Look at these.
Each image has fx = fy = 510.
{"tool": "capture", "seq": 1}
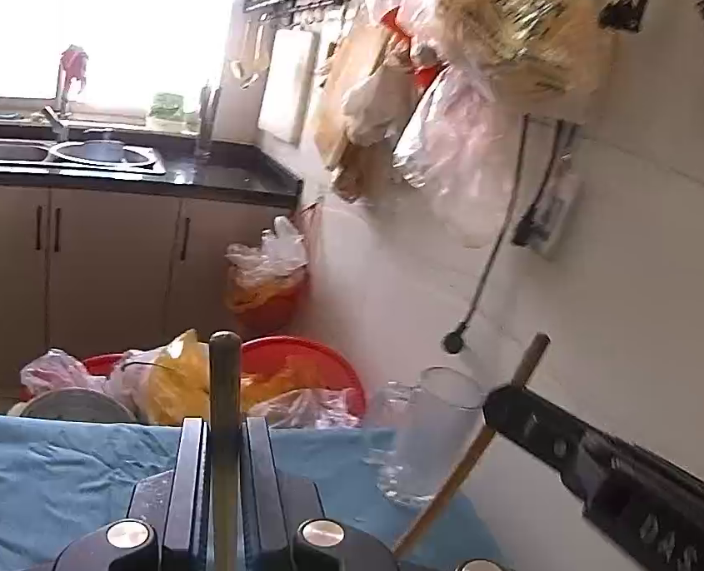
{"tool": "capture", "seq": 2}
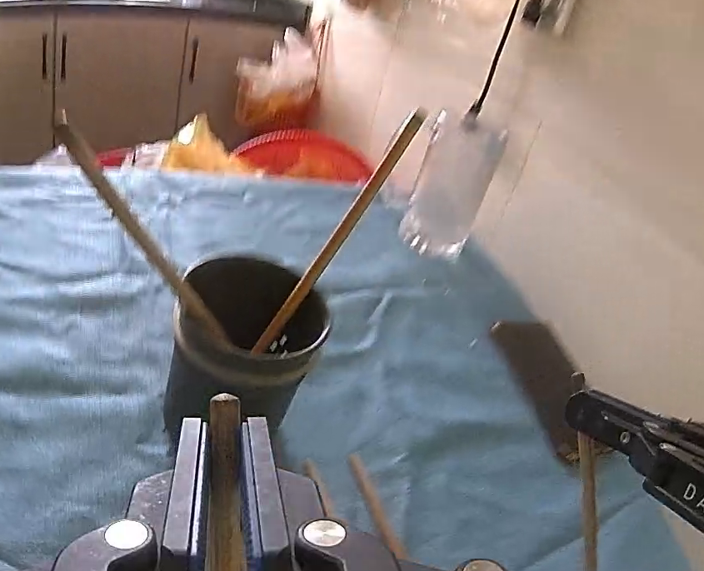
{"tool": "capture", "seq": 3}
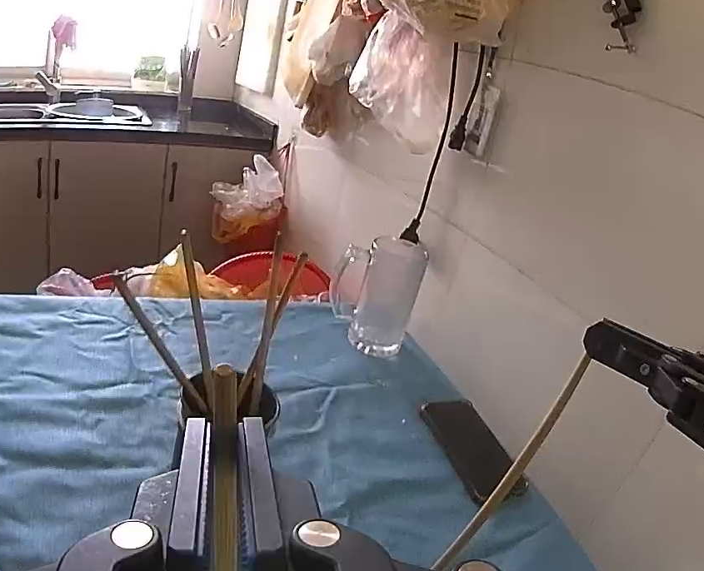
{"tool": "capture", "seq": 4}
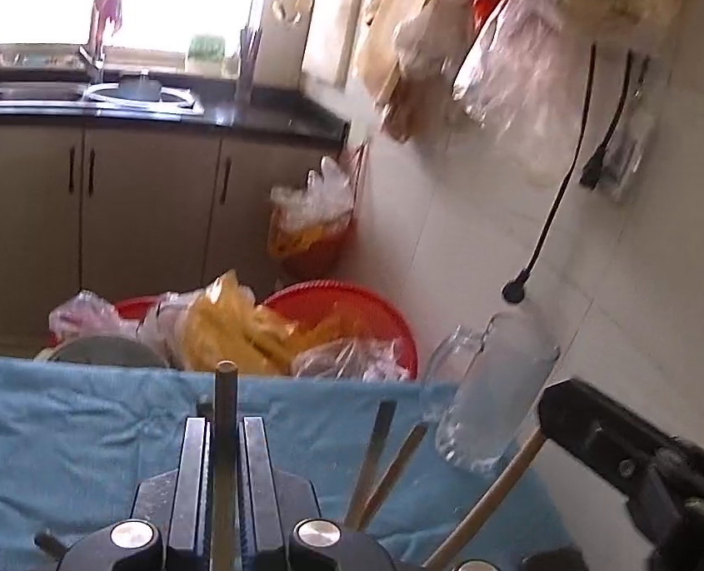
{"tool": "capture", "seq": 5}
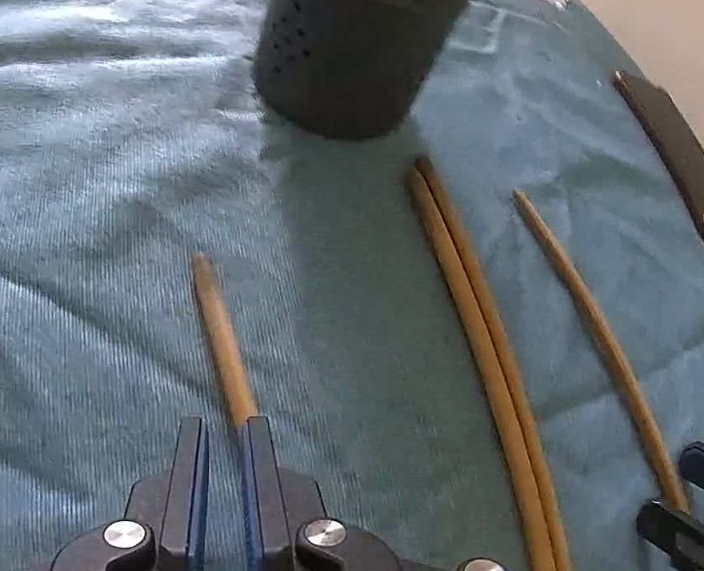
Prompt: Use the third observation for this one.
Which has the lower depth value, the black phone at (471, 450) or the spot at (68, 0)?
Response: Going with the black phone at (471, 450).

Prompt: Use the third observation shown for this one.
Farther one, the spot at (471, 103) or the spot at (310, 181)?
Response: Probably the spot at (310, 181).

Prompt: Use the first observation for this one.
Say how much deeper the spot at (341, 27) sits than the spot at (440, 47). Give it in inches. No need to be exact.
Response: The spot at (341, 27) sits 25 inches further back.

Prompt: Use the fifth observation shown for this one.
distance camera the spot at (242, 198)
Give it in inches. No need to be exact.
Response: That's 7 inches.

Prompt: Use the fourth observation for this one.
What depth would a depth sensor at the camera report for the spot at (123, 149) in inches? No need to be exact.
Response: That's 48 inches.

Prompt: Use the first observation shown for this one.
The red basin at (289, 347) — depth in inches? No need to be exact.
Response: Around 41 inches.

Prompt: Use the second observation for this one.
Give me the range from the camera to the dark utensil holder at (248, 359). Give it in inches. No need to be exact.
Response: 9 inches.

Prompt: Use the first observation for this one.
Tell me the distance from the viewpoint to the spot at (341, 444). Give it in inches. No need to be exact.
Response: 25 inches or so.

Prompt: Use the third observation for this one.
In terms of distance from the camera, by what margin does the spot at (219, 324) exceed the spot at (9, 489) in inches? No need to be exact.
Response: I'd say 14 inches.

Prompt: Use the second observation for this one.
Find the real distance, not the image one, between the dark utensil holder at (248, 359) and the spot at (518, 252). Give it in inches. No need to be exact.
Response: Looks like 23 inches.

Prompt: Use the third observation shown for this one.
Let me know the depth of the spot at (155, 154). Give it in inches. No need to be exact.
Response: I'd say 57 inches.

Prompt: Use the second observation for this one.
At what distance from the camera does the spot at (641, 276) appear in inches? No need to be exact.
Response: The depth is 21 inches.

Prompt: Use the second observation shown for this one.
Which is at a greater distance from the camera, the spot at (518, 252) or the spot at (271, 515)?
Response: Looks like the spot at (518, 252).

